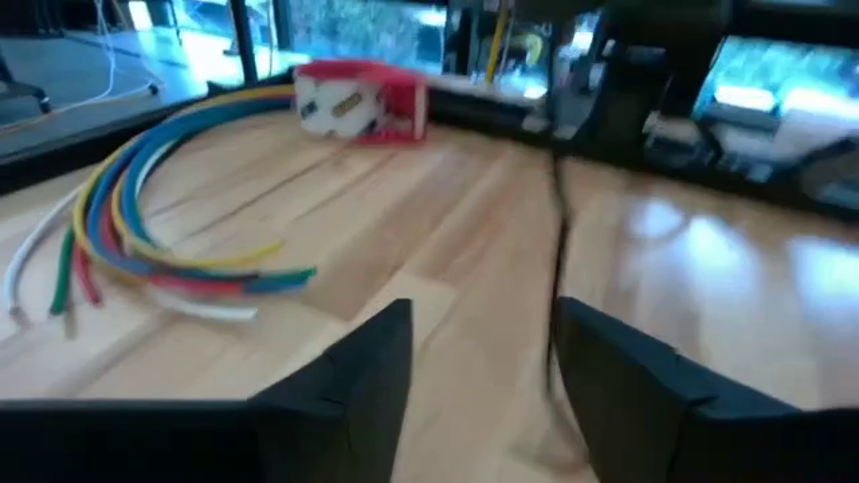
Compute the real length of the red tape dispenser near 359,95. (in mm) Answer in JSON. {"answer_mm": 121}
Range to the red tape dispenser near 359,95 in mm? Answer in JSON. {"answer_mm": 393}
